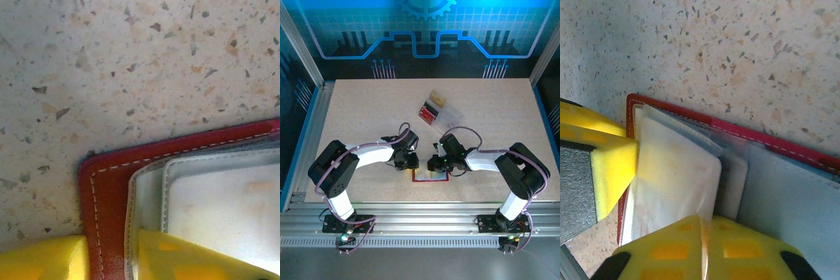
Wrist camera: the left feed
> Along the viewing direction, how far away is the card holder at (x=103, y=210)? A rough figure will do. Don't use digits.
three inches
> Looking at this wrist-camera photo, should the end effector go up or down to be pointed right at the card holder at (x=103, y=210)?
up
